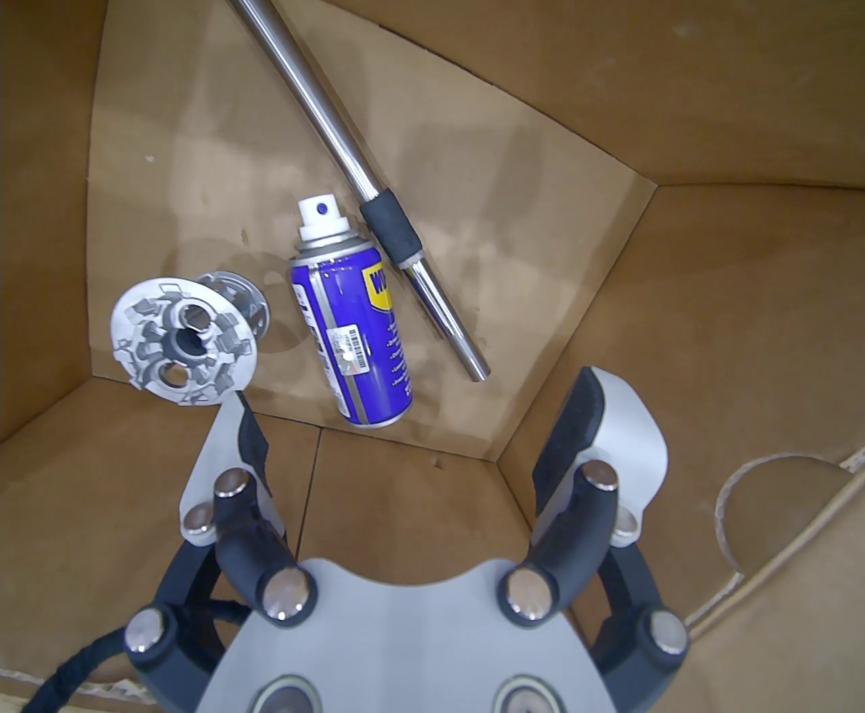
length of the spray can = 5 in
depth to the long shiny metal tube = 6 in
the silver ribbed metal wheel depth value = 5 in
